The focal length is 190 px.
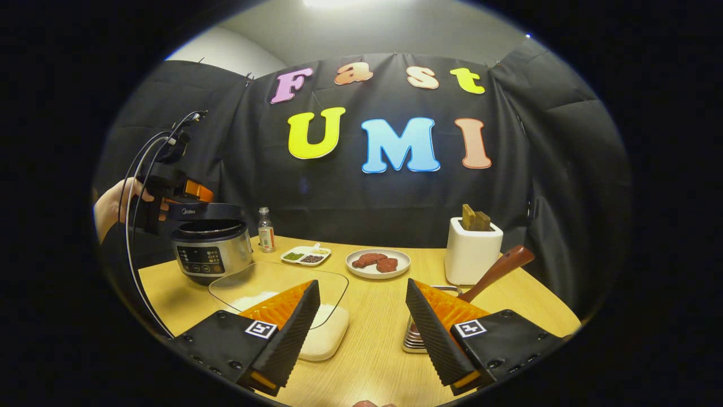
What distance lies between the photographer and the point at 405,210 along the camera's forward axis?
76.5 centimetres

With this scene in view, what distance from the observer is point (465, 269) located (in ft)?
1.161

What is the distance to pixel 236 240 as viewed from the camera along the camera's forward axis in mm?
364

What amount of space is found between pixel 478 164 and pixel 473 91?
544 mm

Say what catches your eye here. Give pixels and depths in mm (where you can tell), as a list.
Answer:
- white box (471,249): 345 mm
- small divided dish (306,255): 596 mm
- metal chopstick holder (415,336)
- little bottle (266,230): 617 mm
- wooden table (373,350)

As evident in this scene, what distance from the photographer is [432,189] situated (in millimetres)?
746

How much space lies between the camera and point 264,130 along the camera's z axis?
832 millimetres

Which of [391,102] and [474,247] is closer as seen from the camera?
[474,247]

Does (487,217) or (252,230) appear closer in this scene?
(487,217)

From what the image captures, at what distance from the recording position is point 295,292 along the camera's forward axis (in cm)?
11.5

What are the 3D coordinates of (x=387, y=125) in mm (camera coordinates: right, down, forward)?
(111, -436, 762)

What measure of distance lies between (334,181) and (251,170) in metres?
0.511

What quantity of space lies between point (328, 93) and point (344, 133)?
320 mm

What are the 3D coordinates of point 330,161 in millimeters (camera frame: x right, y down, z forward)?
(-153, -241, 800)

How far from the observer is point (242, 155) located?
840mm

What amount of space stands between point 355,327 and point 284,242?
0.625 meters

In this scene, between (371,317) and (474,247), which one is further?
(474,247)

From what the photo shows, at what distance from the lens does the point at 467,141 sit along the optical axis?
2.342 feet
